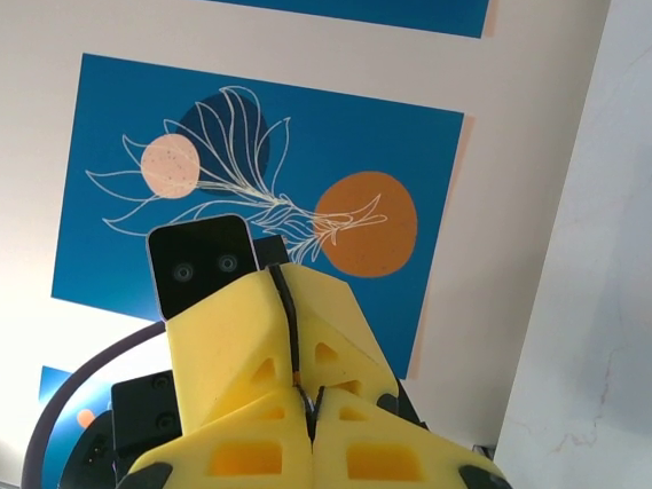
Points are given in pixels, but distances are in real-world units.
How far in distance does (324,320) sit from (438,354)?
64.8 centimetres

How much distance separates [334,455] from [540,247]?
0.68 m

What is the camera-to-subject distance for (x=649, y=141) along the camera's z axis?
16.55 inches

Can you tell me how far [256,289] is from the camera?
0.09 metres

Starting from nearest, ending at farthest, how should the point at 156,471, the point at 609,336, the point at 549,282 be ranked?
the point at 156,471 < the point at 609,336 < the point at 549,282

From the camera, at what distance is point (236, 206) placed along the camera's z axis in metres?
0.71

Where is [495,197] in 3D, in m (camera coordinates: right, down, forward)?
(0.249, -0.069, 0.672)

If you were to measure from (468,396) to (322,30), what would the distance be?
1.967ft

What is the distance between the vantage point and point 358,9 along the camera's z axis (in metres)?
0.67

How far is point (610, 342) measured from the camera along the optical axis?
41.1cm

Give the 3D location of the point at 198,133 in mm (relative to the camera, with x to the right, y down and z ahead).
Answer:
(-201, -176, 707)

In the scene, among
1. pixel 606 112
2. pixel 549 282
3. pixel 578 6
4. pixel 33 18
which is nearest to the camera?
pixel 606 112

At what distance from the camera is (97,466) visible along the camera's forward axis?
0.653 ft

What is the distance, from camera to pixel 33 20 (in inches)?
28.35

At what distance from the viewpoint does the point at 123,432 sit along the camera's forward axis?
0.15 metres

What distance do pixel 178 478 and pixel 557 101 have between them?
2.398 ft

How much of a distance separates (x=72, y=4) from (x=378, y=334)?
72.2 centimetres

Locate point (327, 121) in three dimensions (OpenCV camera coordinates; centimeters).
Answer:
(0.1, -18.6, 68.8)

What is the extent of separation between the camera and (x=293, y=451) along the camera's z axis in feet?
0.22

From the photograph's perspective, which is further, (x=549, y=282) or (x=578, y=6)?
(x=578, y=6)

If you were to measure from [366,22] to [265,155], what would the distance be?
0.809ft

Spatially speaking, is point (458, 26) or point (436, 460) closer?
point (436, 460)

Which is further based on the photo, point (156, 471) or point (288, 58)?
point (288, 58)
